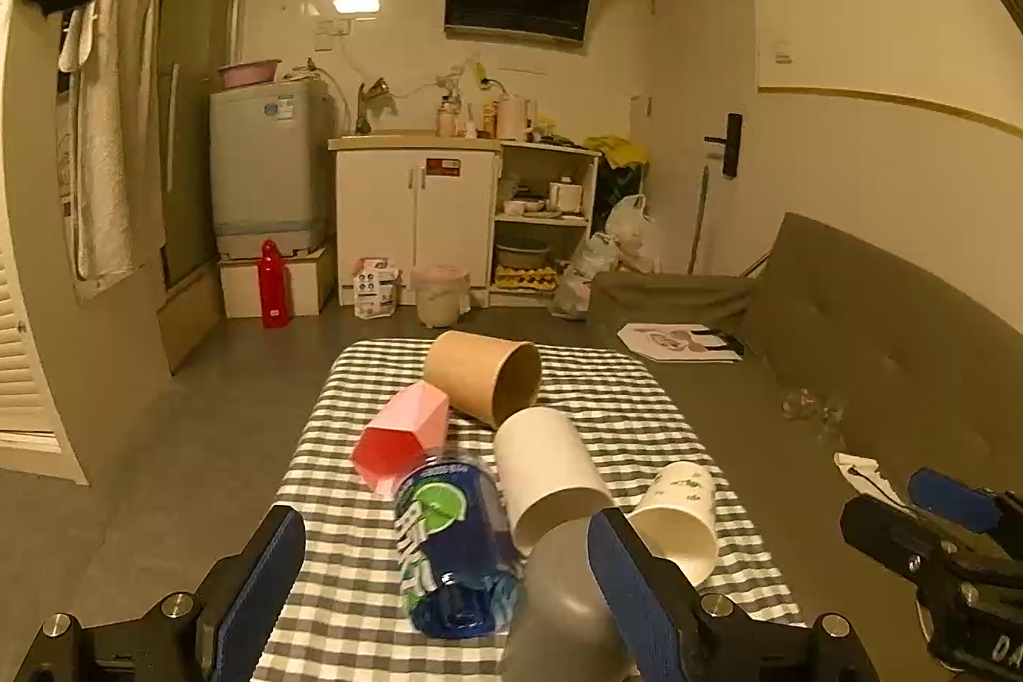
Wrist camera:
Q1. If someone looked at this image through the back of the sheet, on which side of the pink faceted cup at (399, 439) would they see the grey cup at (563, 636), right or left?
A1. left

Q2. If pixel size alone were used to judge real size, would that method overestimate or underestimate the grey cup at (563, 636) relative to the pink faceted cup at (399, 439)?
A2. overestimate

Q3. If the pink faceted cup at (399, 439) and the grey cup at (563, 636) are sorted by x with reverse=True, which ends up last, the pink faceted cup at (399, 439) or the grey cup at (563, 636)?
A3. the pink faceted cup

